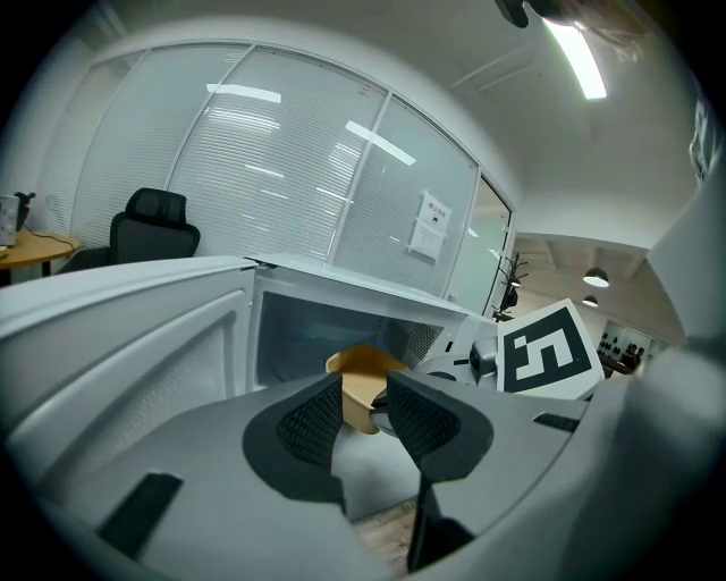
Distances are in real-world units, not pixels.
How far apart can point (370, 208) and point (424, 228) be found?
18.15 inches

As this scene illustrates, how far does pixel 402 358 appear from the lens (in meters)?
0.351

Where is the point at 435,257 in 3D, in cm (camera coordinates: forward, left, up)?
(131.7, -57.5, 26.0)

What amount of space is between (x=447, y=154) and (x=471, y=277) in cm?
120.0

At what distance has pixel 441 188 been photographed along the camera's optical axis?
3.918 ft

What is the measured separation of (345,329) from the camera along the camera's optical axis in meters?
0.468

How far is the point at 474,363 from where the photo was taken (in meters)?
0.117

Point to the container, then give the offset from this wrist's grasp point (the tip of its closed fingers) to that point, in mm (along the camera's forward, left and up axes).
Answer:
(361,382), offset (150, 12, -101)

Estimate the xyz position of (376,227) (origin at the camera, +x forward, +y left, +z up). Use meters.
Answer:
(1.071, -0.078, 0.400)

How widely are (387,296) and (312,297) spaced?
95 mm

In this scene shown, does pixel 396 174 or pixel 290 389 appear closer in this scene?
pixel 290 389

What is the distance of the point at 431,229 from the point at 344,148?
0.844 metres

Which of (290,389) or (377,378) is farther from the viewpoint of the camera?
(377,378)

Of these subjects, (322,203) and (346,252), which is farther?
(346,252)

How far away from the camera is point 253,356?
19.1cm

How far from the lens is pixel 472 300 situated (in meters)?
1.734

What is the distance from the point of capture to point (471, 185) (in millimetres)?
1315

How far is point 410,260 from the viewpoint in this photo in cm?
123.1
